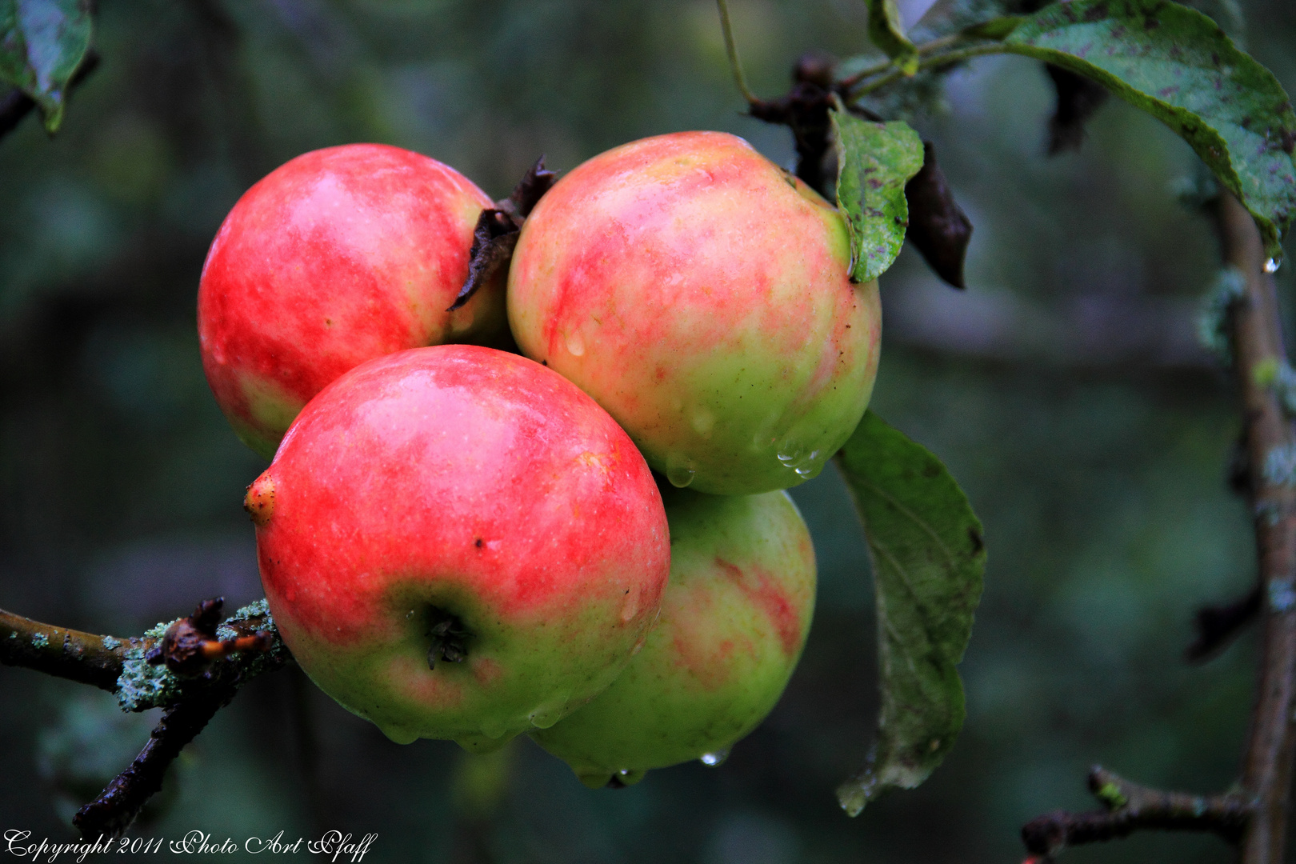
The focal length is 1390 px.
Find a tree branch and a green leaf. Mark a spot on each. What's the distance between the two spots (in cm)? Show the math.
Tree branch: at (1135, 815), depth ≈ 28.4 cm
Green leaf: at (911, 602), depth ≈ 30.7 cm
Difference across the image ≈ 5.8 cm
Depth difference = 30.7 − 28.4 = 2.3 cm
Straight-line distance = √(difference across the image² + depth difference²) = √(5.8² + 2.3²) = 6.2 cm
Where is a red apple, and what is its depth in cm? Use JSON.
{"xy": [460, 544], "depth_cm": 21.5}
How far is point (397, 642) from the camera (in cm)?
22.1
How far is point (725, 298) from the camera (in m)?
0.241
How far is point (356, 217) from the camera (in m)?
0.255
